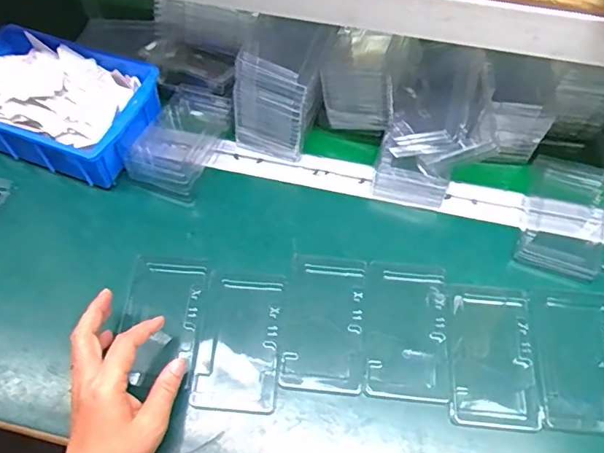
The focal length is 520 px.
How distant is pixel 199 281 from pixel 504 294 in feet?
0.950

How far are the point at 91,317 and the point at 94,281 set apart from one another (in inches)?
3.63

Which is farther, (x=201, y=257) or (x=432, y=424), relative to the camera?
(x=201, y=257)

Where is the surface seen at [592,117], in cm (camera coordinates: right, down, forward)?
(31.1, -11.6, 56.8)

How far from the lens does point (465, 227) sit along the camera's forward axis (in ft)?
1.779

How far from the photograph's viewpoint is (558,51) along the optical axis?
1.327 feet

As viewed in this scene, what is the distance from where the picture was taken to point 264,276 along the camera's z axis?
49.7 centimetres

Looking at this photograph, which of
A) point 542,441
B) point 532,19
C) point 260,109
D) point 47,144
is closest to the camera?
point 532,19

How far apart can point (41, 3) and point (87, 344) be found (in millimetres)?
555

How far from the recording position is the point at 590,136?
586 mm

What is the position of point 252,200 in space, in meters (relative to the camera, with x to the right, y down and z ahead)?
(-0.053, -0.028, 0.548)

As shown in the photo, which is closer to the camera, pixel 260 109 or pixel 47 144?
pixel 47 144

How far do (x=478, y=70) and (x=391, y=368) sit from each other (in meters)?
0.301

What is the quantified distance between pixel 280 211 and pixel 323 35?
18.1 cm

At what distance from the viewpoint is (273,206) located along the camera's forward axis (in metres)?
0.546

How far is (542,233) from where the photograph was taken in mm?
517

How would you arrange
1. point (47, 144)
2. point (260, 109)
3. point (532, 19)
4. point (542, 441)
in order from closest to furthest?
point (532, 19) < point (542, 441) < point (47, 144) < point (260, 109)

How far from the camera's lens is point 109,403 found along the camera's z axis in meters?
0.387

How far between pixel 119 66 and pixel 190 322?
30.6 centimetres

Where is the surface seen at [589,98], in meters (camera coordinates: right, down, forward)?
(0.299, -0.133, 0.553)

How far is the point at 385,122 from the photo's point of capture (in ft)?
1.785

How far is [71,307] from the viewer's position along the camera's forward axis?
0.499m

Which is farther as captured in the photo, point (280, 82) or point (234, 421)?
point (280, 82)
